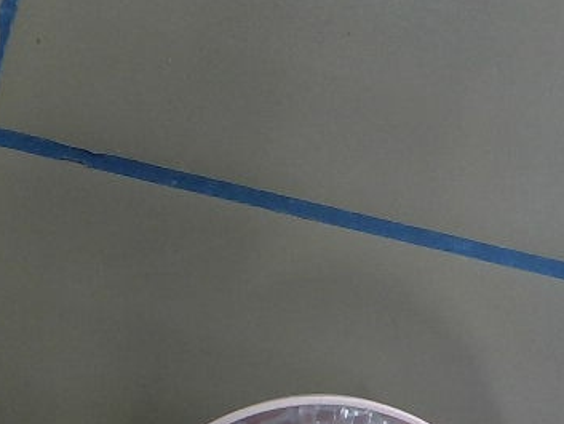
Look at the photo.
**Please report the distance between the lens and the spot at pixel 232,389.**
42.3 cm.

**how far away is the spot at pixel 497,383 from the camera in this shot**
41.7 cm.

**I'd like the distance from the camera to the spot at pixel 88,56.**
42.9 cm.

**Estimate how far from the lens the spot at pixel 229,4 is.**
42.5 cm.

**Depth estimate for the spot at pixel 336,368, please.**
42.0 cm.

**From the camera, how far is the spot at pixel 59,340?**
42.8 cm.

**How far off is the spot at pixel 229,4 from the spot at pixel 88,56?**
8.5 cm.

